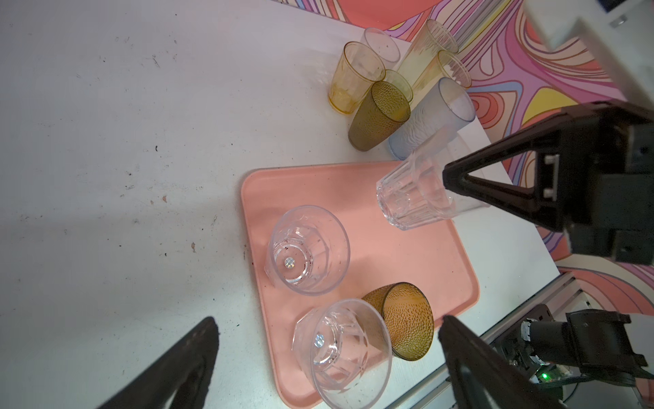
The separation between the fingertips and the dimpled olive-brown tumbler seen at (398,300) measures 186mm.
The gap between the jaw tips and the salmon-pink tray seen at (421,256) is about 341mm.
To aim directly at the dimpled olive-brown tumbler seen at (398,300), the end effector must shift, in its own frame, down.
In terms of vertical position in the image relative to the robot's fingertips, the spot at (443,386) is further down.
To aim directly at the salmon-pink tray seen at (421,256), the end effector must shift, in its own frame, down.
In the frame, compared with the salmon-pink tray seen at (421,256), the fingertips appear lower.
